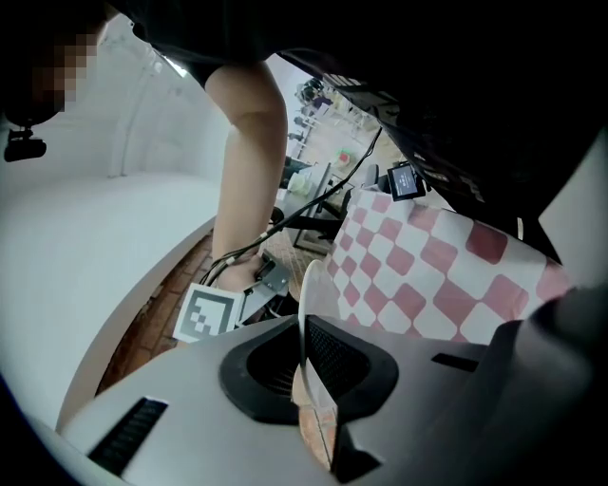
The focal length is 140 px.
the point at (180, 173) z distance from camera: 1998 mm
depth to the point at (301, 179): 1096 mm
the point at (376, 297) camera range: 393 mm
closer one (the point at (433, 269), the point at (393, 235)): The point at (433, 269)
